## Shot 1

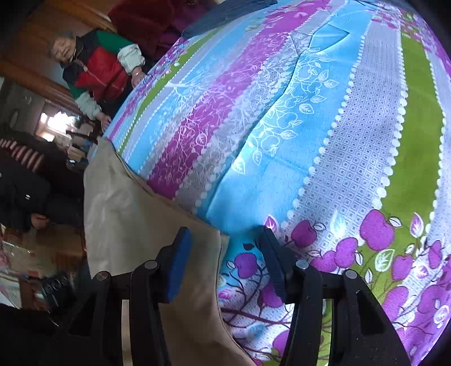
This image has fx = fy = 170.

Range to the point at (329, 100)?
about 12.4 cm
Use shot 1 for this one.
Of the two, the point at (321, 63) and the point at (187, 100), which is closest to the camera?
the point at (321, 63)
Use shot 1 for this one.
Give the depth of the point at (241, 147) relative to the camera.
about 16.6 cm
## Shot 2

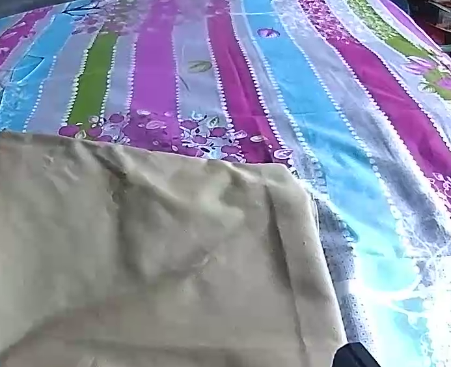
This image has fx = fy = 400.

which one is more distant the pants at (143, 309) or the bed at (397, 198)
the bed
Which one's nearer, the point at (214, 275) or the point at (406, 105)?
the point at (214, 275)
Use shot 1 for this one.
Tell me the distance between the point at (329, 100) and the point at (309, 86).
about 3.1 cm
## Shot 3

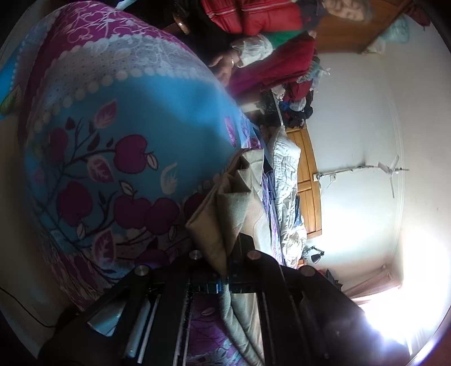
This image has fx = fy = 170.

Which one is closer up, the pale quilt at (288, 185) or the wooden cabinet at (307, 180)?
the pale quilt
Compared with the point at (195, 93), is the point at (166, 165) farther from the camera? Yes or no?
no
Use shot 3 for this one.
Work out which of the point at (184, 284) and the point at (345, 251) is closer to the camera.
the point at (184, 284)
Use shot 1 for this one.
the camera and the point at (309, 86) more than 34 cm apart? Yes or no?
no
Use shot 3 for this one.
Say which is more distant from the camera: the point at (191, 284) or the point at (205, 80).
the point at (205, 80)
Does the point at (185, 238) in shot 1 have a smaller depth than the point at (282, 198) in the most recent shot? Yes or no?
yes
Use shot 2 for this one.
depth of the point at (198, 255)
about 30.9 cm
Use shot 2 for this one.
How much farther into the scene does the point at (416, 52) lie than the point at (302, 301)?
about 38.1 cm
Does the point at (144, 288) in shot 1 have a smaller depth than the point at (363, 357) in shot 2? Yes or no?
yes
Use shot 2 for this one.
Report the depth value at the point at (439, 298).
about 31.5 cm
